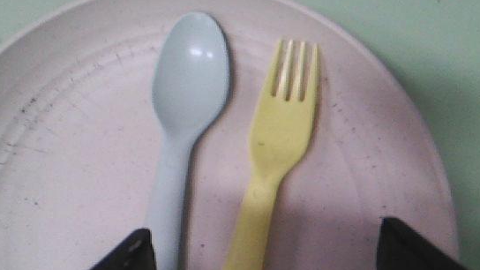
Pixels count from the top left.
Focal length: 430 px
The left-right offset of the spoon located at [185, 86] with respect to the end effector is 3.5cm left.
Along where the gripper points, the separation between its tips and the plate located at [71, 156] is 7.1cm.
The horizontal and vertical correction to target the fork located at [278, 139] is 0.3cm right and 0.6cm up.
